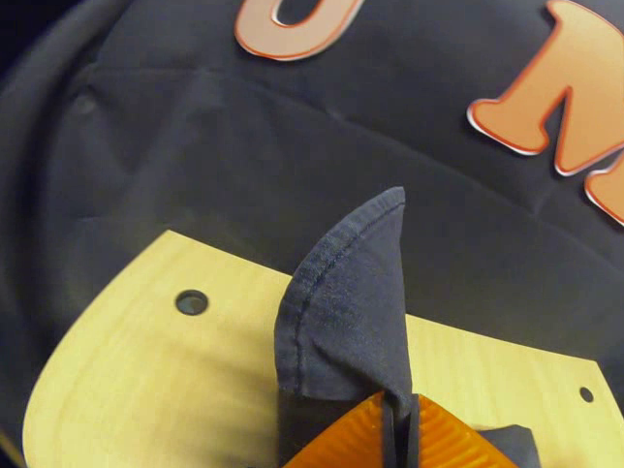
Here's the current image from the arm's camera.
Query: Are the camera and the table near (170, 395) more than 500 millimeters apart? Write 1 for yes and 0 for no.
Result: 0
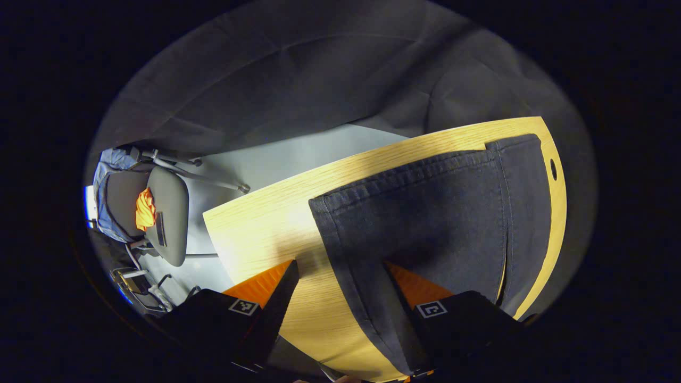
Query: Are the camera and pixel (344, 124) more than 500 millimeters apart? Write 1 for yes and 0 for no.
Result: 1
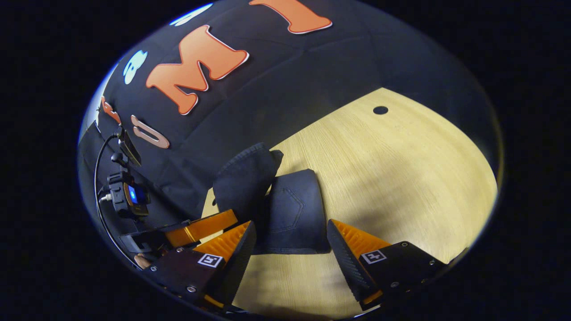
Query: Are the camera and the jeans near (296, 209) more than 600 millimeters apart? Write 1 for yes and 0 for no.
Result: 0
